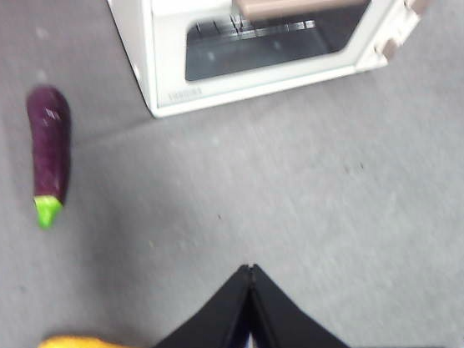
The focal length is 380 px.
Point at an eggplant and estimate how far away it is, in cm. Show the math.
Position in the image: (49, 149)
Opposite edges: (46, 85), (56, 215)
Apparent span = sqrt((56 - 46)^2 + (215 - 85)^2) = 130 px
Actual span: about 16.0 cm
Depth = focal length * actual span / apparent span = 380 * 16.0 / 130 = 46.8 cm
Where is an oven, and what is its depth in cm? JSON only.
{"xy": [260, 50], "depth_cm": 47.4}
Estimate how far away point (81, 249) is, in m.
0.42
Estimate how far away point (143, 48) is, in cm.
38.2
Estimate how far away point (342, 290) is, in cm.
45.2
